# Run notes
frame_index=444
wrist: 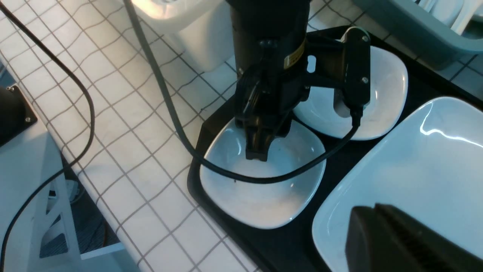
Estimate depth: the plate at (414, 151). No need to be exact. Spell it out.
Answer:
Thirty-eight centimetres
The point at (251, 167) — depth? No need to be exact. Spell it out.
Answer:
Forty centimetres
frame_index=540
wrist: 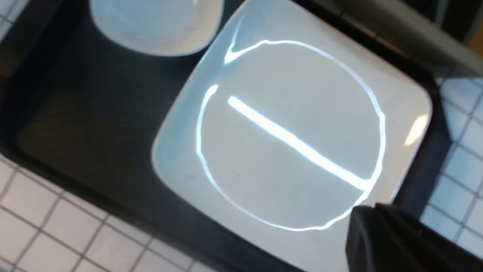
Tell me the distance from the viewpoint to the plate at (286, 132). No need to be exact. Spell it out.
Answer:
Thirty-six centimetres
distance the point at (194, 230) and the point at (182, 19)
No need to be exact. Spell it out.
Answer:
Twenty-two centimetres
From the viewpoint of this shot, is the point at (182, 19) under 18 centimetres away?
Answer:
No
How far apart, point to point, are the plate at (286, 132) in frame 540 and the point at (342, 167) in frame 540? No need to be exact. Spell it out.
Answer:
Seven centimetres
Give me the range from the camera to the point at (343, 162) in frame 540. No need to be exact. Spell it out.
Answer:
Thirty-seven centimetres
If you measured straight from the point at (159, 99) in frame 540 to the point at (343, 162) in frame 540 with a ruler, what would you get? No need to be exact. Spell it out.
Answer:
Twenty-one centimetres
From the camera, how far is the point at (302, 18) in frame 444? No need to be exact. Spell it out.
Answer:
Twenty-four centimetres
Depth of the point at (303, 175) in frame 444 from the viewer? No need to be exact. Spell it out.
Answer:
Thirty-eight centimetres
